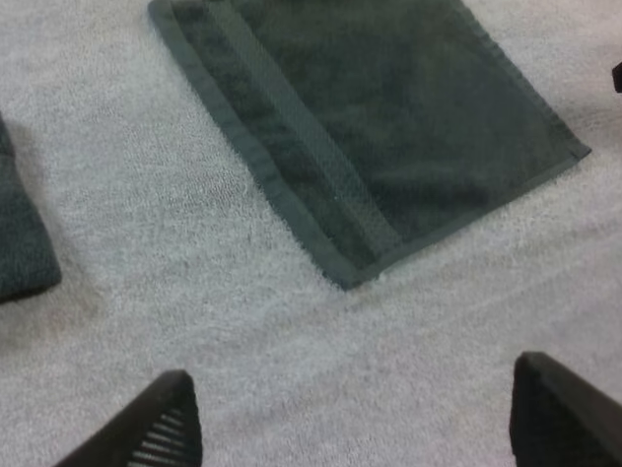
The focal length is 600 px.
The estimated depth of point (499, 430) from the camera is 0.347 m.
From the lens, point (284, 342) is about 0.344 m away.
Measured point to point, point (134, 19) and point (341, 344) are 0.268 m apart.
The distance from point (499, 430) to point (284, 342) is 0.135 m.
The camera sees point (166, 142) at a depth of 0.389 m.
Point (341, 344) has a depth from the camera of 0.350 m.
